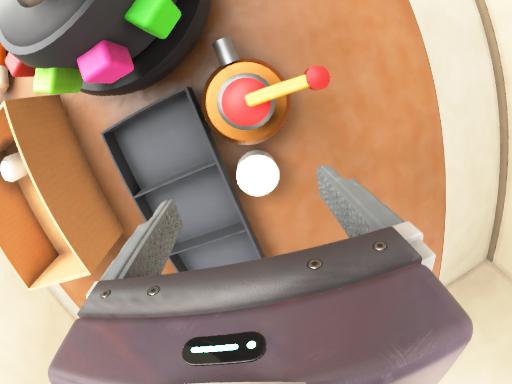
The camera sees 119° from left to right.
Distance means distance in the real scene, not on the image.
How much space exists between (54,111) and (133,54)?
18.7 centimetres

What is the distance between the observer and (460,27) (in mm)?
885

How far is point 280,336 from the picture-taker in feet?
0.151

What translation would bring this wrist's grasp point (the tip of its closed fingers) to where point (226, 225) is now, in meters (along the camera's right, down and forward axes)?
(-0.042, 0.052, 0.219)

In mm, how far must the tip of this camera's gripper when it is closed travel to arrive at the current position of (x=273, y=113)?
164

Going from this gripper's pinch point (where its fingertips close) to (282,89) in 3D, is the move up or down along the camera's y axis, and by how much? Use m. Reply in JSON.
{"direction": "up", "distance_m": 0.107}

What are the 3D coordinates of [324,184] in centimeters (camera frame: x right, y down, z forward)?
(4.7, -0.5, 16.4)

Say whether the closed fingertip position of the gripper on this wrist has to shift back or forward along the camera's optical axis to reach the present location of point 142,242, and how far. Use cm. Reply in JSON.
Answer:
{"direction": "back", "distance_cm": 6.0}

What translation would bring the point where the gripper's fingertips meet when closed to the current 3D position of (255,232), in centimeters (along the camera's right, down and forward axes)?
(0.6, 6.5, 23.1)

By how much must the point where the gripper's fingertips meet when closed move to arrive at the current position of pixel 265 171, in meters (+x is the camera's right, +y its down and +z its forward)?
(0.020, -0.032, 0.148)

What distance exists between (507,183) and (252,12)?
7.108 feet

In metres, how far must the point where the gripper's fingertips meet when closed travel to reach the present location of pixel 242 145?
0.190

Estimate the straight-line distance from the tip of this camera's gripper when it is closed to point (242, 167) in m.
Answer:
0.153

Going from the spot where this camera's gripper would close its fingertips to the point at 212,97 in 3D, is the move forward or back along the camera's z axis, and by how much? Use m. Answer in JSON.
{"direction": "forward", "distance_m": 0.110}

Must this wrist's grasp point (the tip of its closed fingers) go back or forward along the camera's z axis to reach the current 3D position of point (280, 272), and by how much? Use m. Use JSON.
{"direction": "back", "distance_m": 0.119}

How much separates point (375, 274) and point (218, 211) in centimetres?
35.1

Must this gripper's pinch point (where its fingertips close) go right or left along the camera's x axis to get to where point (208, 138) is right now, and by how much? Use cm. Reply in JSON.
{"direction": "left", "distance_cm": 5.7}

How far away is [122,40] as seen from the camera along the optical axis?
0.644 feet

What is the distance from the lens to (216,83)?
0.950ft

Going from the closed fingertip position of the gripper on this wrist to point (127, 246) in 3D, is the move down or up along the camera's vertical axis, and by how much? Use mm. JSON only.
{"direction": "down", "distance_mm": 27}
